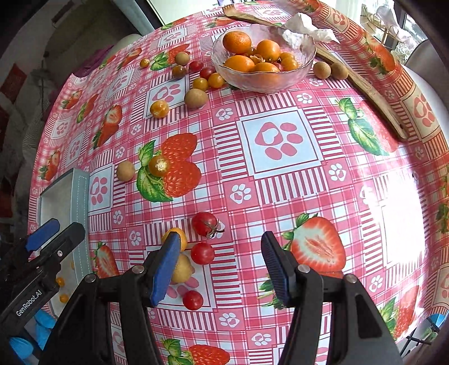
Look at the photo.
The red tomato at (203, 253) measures 2.1 centimeters across.
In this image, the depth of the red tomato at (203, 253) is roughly 13.7 centimeters.
